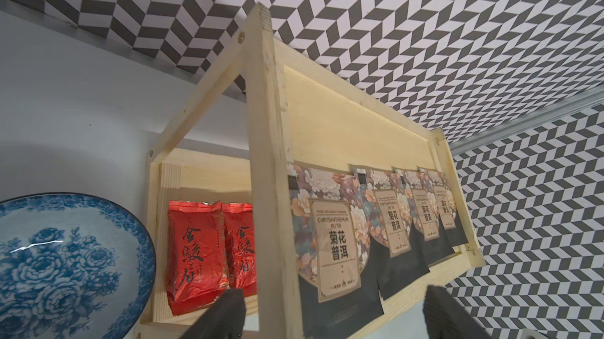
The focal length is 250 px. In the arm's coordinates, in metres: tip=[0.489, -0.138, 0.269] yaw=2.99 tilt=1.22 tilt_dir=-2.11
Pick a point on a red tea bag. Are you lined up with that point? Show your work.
Red tea bag: at (196, 271)
Spot straight below the gripper: (276, 299)
Offset right in the picture: about 0.036 m, ignoring height (the point only appears left of the landing spot because of the viewpoint)
Offset up in the picture: about 0.037 m
Picture right, in the arm's axes = (cos(yaw), sin(yaw)) = (cos(2.99), sin(2.99)) = (-0.989, 0.151)
Picture up, in the arm's axes = (-sin(yaw), cos(yaw)) = (-0.151, -0.989)
Move = offset right * picture right + offset up * picture up = 0.036 * (-0.989, 0.151) + 0.037 * (-0.151, -0.989) = (-0.041, -0.031) m
Target = tip + move = (0.489, -0.138) + (-0.041, -0.031) = (0.448, -0.169) m
Length of the move = sqrt((-0.041)^2 + (-0.031)^2) = 0.051 m
Lined up (within 0.02 m)? 0.051 >= 0.02, so no
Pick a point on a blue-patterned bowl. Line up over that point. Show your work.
Blue-patterned bowl: at (51, 262)
Spot straight below the gripper: (276, 299)
Offset right in the picture: about -0.077 m
Offset up in the picture: about 0.032 m
Picture right, in the arm's axes = (cos(yaw), sin(yaw)) = (cos(2.99), sin(2.99)) = (-0.989, 0.151)
Picture up, in the arm's axes = (-sin(yaw), cos(yaw)) = (-0.151, -0.989)
Move = offset right * picture right + offset up * picture up = -0.077 * (-0.989, 0.151) + 0.032 * (-0.151, -0.989) = (0.071, -0.043) m
Target = tip + move = (0.489, -0.138) + (0.071, -0.043) = (0.560, -0.181) m
Length of the move = sqrt(0.071^2 + (-0.043)^2) = 0.083 m
Lined up before the move (within 0.02 m)? 0.083 >= 0.02, so no
